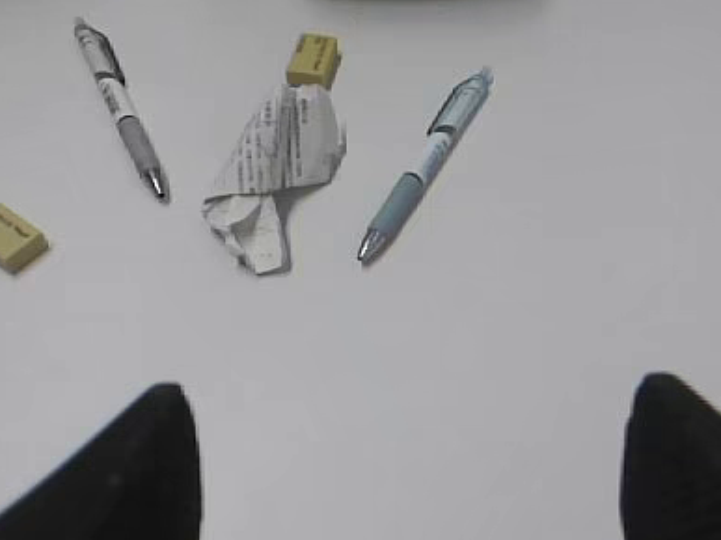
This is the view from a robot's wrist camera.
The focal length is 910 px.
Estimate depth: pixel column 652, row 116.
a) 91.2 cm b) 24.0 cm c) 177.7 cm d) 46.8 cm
d) 46.8 cm

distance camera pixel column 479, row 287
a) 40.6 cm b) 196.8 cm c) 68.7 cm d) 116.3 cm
a) 40.6 cm

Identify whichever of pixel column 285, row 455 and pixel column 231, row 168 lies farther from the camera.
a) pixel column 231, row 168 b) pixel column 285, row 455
a) pixel column 231, row 168

